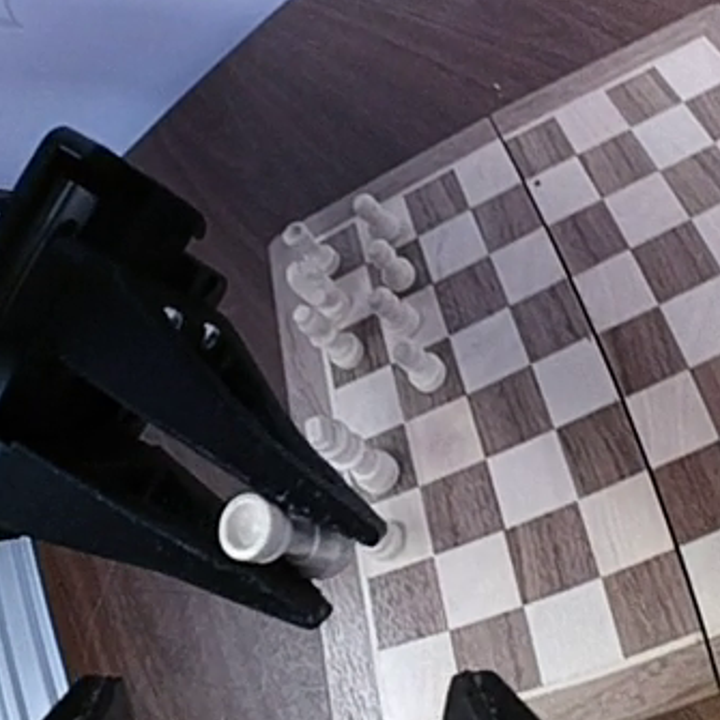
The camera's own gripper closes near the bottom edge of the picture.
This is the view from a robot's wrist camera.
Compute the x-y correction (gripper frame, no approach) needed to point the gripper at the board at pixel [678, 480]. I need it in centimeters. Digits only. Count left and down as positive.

[-13.9, 5.4]

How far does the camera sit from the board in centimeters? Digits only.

22.5

